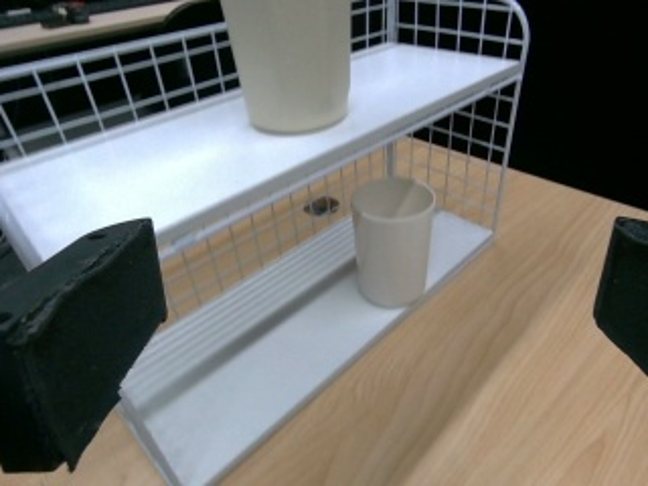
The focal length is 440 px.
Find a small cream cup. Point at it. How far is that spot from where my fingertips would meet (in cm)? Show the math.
Where the fingertips would meet: at (387, 251), depth ≈ 11.2 cm
Small cream cup: at (389, 241), depth ≈ 36.0 cm
Ahead = object depth − fingertip depth = 36.0 − 11.2 = 24.8 cm
Right of the fingertips ≈ 2.4 cm
Down from the fingertips ≈ -0.3 cm
Total distance = √(ahead² + right² + down²) = √(24.8² + 2.4² + (-0.3)²) = 24.9 cm
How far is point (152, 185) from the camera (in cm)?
24.5
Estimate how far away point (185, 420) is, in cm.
32.9
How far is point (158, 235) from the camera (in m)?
0.210
